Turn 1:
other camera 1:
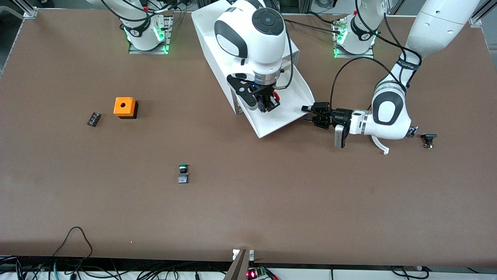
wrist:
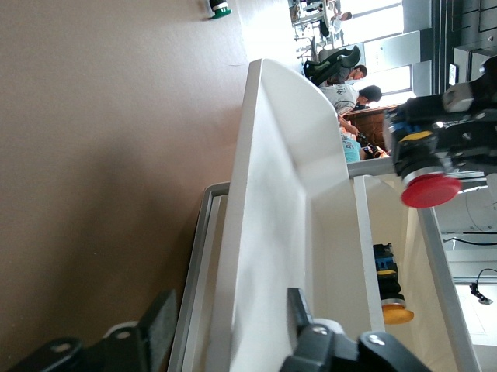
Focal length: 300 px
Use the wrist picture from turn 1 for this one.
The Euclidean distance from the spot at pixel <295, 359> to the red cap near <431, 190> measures 22.5 centimeters.
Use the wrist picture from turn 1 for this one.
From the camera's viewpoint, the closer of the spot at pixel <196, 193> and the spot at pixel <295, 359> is the spot at pixel <295, 359>.
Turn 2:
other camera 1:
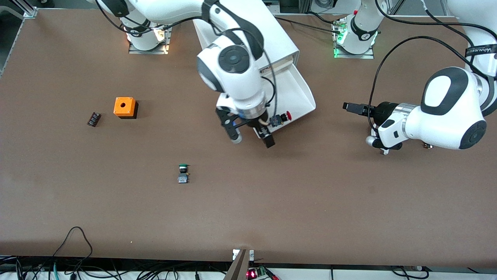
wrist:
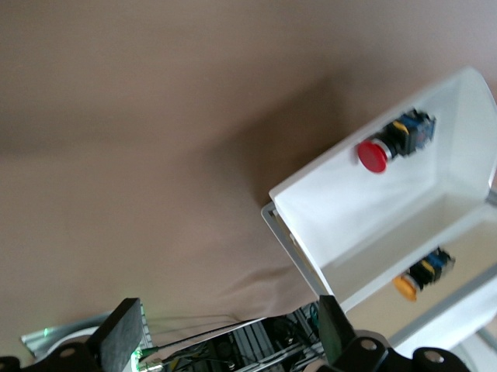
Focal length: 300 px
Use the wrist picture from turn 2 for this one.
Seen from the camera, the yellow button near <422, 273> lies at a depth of 39.9 centimeters.
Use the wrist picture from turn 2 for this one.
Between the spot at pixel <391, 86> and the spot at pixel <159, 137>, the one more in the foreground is the spot at pixel <159, 137>.
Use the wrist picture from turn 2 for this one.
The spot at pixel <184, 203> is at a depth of 47.0 centimeters.
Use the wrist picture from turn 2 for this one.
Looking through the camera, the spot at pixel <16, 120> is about 30.9 centimeters away.
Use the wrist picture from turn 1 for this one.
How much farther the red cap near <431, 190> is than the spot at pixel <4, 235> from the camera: 6.3 centimeters.
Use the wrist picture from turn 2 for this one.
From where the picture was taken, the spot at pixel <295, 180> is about 31.8 centimeters away.
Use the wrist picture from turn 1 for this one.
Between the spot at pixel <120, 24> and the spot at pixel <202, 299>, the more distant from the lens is the spot at pixel <202, 299>.
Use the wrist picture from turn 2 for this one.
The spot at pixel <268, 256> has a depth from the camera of 66.5 centimeters.
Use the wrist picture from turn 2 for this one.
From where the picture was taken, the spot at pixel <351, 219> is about 42.2 centimeters away.
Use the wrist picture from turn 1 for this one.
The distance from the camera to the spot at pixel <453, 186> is 24.8 centimeters.
